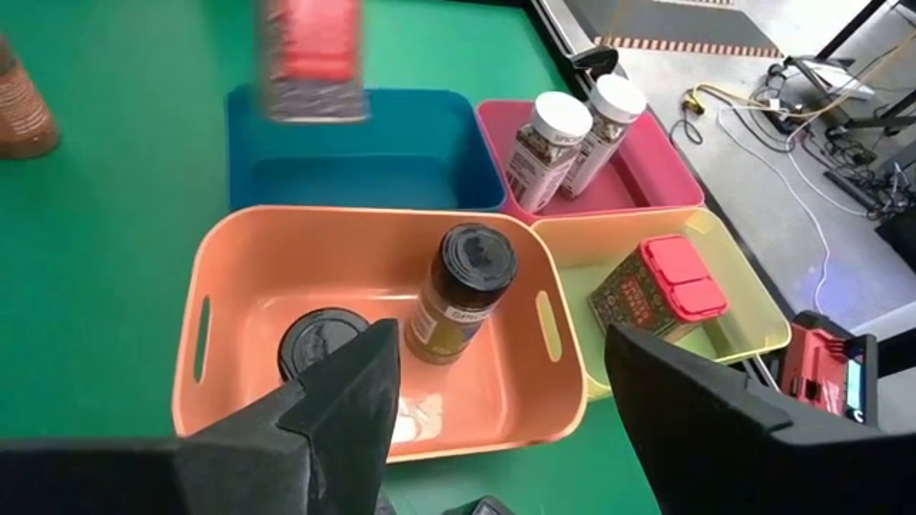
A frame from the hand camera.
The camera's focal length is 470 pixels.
**Question:** To centre the orange bin at x=291, y=262 in the photo, should the camera be panned left or right?
1: left 2: right
**Answer:** 1: left

**Question:** Seen through the front of a slide of this image, which side holds the orange bin at x=291, y=262, right or left?
1: right 2: left
**Answer:** 2: left

